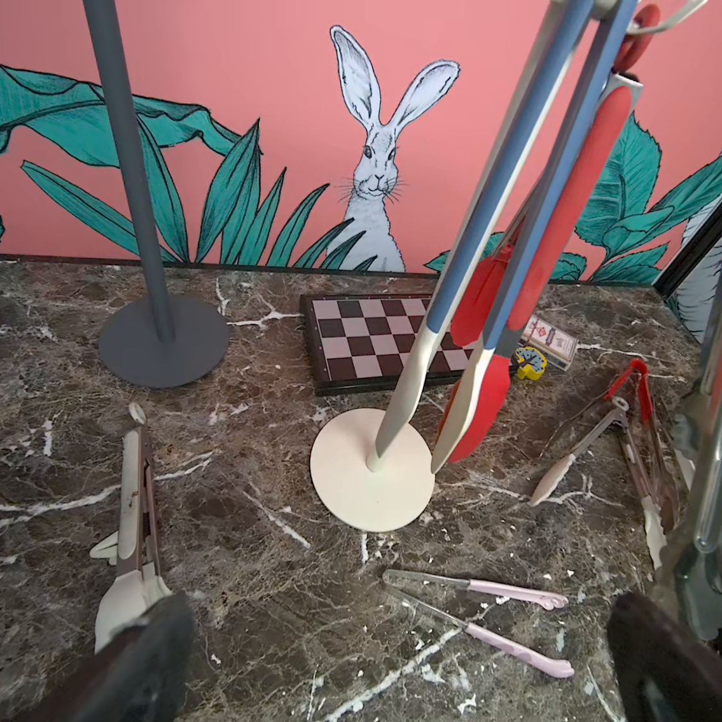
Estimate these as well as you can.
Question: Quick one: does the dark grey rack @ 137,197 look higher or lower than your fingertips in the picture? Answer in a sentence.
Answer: In the picture, the dark grey rack @ 137,197 appears higher than the fingertips.

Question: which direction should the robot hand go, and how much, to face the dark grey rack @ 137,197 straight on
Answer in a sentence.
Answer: To center the dark grey rack @ 137,197 on the tool axis, the gripper moves 224 millimetres left and 45 millimetres up.

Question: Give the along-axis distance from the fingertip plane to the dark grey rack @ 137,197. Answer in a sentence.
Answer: Only counting the approach direction, the dark grey rack @ 137,197 is forward of the fingertip plane by 336 millimetres.

